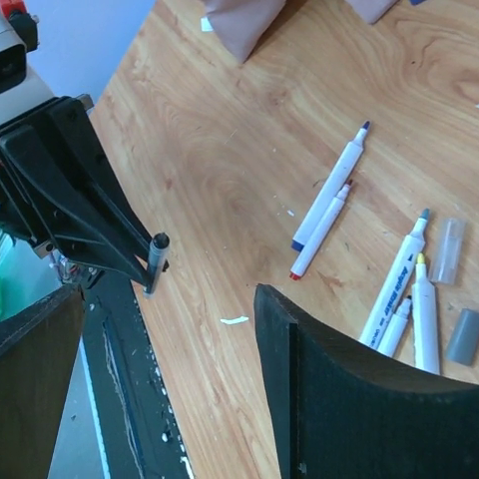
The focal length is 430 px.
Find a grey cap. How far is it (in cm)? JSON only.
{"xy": [466, 336], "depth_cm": 23.5}
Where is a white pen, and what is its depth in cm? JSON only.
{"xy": [351, 154], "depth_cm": 32.5}
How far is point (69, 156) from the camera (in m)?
0.277
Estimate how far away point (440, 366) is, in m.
0.248
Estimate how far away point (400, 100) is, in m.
0.314
